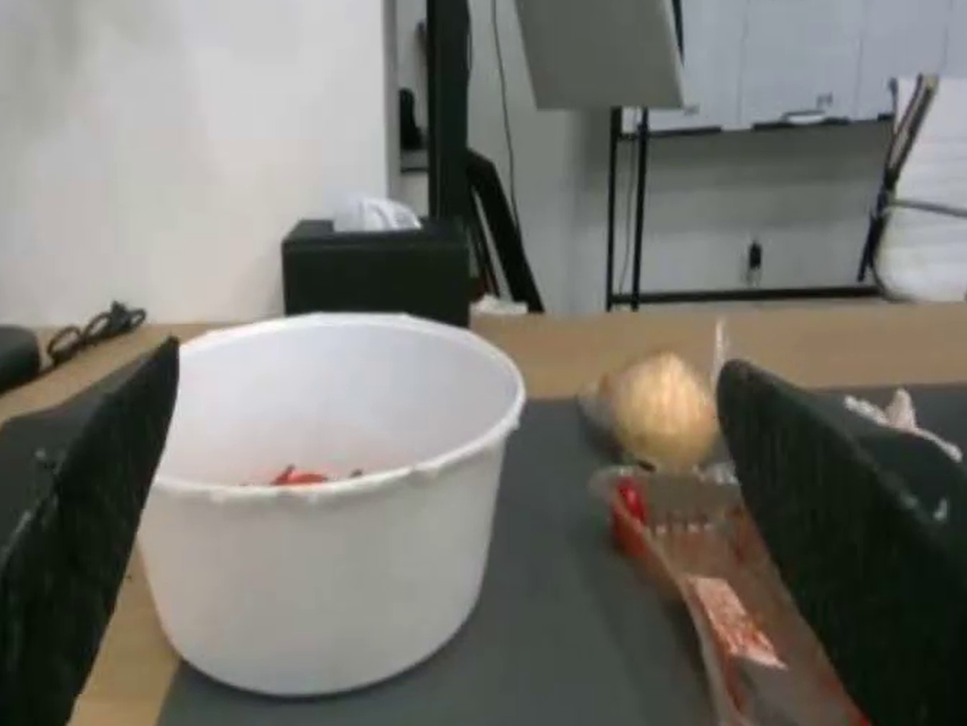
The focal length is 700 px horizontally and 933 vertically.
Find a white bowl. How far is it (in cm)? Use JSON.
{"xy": [288, 589], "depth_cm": 30.8}
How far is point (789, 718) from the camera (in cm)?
29.2
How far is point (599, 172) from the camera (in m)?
2.993
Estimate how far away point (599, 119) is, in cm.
293.5
